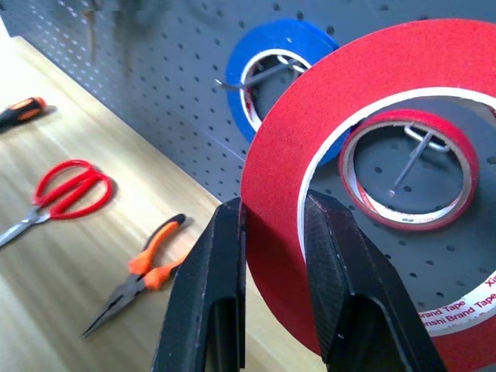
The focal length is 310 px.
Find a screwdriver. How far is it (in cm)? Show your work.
Location: (19, 112)
Endpoints: (17, 103), (25, 121)
Apparent size = √((25 - 17)² + (121 - 103)²) = 20 px
Actual size ≈ 2.9 cm
Depth = focal length · actual size / apparent size = 310 · 2.9 / 20 = 45.0 cm
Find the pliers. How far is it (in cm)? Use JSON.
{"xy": [143, 278], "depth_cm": 33.1}
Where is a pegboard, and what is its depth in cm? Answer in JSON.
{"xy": [163, 50], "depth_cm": 33.7}
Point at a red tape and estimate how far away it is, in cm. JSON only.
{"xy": [405, 61], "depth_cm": 8.4}
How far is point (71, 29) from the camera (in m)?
0.473
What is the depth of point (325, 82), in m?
0.089
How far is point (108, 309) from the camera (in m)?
0.311
